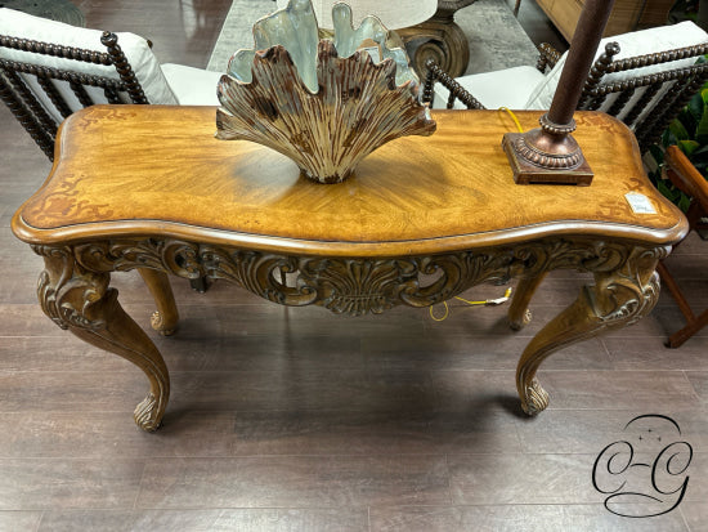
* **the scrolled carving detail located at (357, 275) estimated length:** 113 centimeters
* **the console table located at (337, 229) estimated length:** 131 centimeters
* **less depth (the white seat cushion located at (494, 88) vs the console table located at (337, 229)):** the console table
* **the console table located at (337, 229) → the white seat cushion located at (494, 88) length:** 131 centimeters
